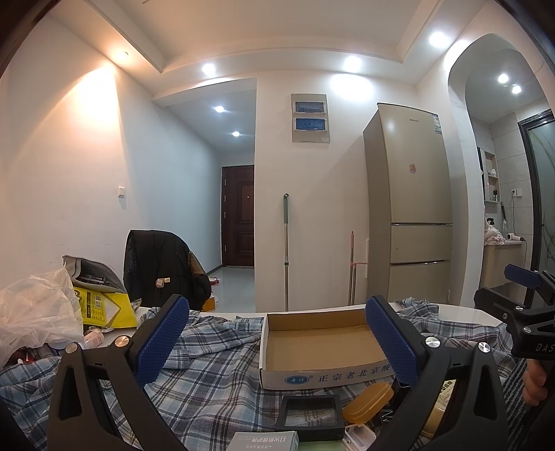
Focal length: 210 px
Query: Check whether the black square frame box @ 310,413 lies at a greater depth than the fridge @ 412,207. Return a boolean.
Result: False
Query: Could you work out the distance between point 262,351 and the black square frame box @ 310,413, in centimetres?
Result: 11.6 centimetres
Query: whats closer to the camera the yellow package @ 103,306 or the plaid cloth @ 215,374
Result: The plaid cloth
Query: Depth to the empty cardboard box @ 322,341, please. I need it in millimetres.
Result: 368 millimetres
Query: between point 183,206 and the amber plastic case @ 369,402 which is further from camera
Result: Point 183,206
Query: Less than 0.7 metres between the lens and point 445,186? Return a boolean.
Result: False
